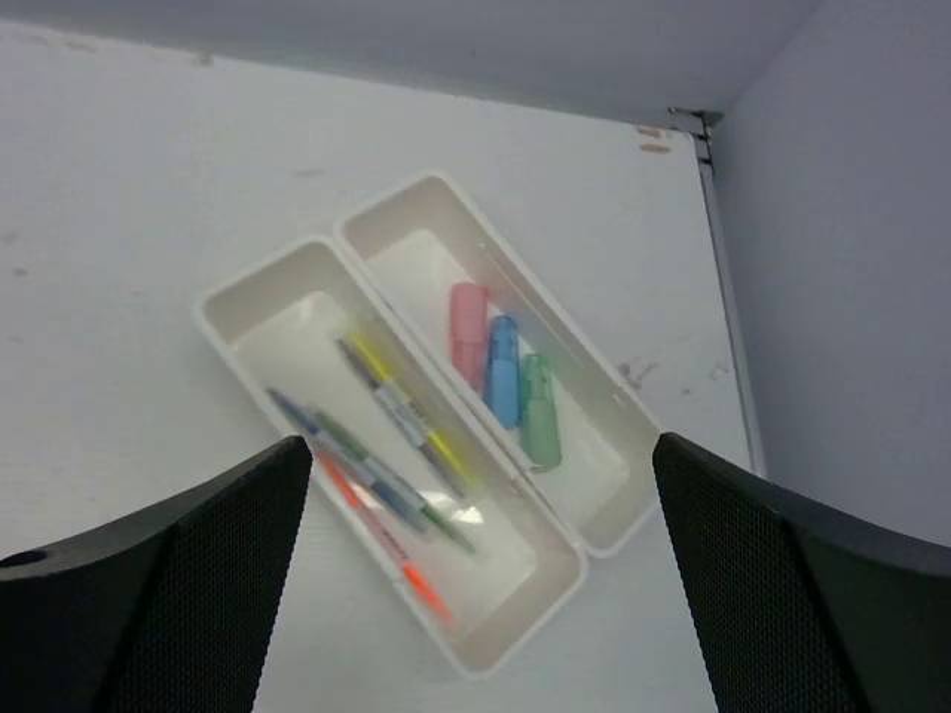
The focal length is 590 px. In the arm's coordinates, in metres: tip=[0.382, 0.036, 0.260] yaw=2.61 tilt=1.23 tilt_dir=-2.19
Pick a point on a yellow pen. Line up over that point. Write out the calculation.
Yellow pen: pixel (407, 407)
Spot straight below the gripper: (395, 519)
Gap right in the image ≈ 0.004 m
Gap up in the image ≈ 0.074 m
Image right, in the arm's axes = (cos(yaw), sin(yaw)) = (cos(2.61), sin(2.61)) = (-0.862, 0.507)
Image up, in the arm's axes = (-sin(yaw), cos(yaw)) = (-0.507, -0.862)
Move = gap right × image right + gap up × image up = 0.004 × (-0.862, 0.507) + 0.074 × (-0.507, -0.862) = (-0.041, -0.062) m
New position = tip + move = (0.382, 0.036) + (-0.041, -0.062) = (0.341, -0.026) m
Length of the move = √((-0.041)² + (-0.062)²) = 0.074 m
Lined up before the move (within 0.02 m)? 0.074 ≥ 0.02, so no
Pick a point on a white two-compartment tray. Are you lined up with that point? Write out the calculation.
White two-compartment tray: pixel (421, 238)
Spot straight below the gripper: (395, 519)
Gap right in the image ≈ 0.008 m
Gap up in the image ≈ 0.211 m
Image right, in the arm's axes = (cos(yaw), sin(yaw)) = (cos(2.61), sin(2.61)) = (-0.862, 0.507)
Image up, in the arm's axes = (-sin(yaw), cos(yaw)) = (-0.507, -0.862)
Move = gap right × image right + gap up × image up = 0.008 × (-0.862, 0.507) + 0.211 × (-0.507, -0.862) = (-0.114, -0.178) m
New position = tip + move = (0.382, 0.036) + (-0.114, -0.178) = (0.268, -0.142) m
Length of the move = √((-0.114)² + (-0.178)²) = 0.211 m
Lined up (within 0.02 m)? 0.211 ≥ 0.02, so no
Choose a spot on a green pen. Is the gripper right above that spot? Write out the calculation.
Green pen: pixel (329, 424)
Spot straight below the gripper: (395, 519)
Gap right in the image ≈ -0.047 m
Gap up in the image ≈ 0.060 m
Image right, in the arm's axes = (cos(yaw), sin(yaw)) = (cos(2.61), sin(2.61)) = (-0.862, 0.507)
Image up, in the arm's axes = (-sin(yaw), cos(yaw)) = (-0.507, -0.862)
Move = gap right × image right + gap up × image up = -0.047 × (-0.862, 0.507) + 0.060 × (-0.507, -0.862) = (0.010, -0.076) m
New position = tip + move = (0.382, 0.036) + (0.010, -0.076) = (0.392, -0.040) m
Length of the move = √(0.010² + (-0.076)²) = 0.077 m
Lined up (within 0.02 m)? 0.077 ≥ 0.02, so no
